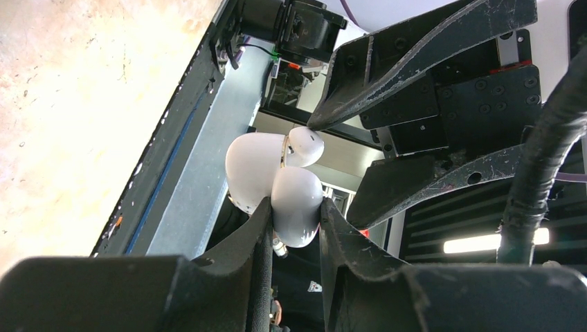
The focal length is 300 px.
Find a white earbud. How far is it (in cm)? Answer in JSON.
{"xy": [296, 193], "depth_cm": 12.2}
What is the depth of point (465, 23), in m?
0.144
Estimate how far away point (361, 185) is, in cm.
18.7
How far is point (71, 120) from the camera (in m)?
0.195
